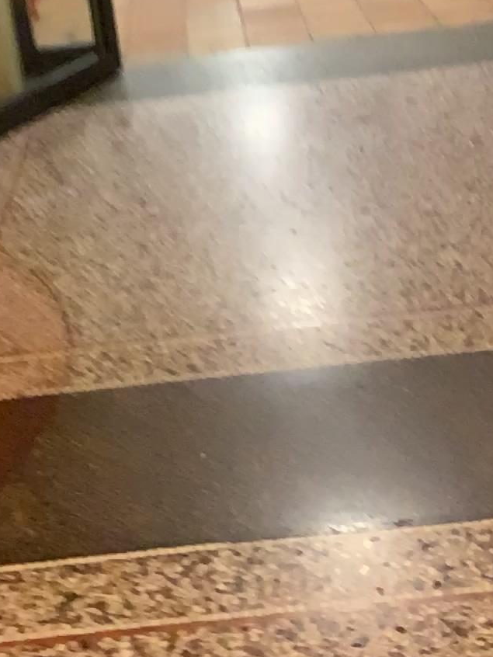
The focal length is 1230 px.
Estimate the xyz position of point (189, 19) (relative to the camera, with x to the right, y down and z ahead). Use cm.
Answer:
(-23, -125, 492)

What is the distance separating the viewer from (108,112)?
13.4ft

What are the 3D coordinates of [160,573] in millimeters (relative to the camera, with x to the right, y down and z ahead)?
(-139, 392, 2012)

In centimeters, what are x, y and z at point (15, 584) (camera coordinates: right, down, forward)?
(-38, 41, 202)

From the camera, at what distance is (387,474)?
219 centimetres

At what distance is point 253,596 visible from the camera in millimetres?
1949

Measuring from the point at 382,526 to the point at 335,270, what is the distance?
97 cm

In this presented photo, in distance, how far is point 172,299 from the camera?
286cm

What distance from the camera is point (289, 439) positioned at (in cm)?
231

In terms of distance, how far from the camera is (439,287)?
9.17 feet

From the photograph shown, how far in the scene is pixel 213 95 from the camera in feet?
13.6

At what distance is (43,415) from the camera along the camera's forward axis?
2.45m

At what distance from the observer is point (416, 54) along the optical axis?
4.33 meters
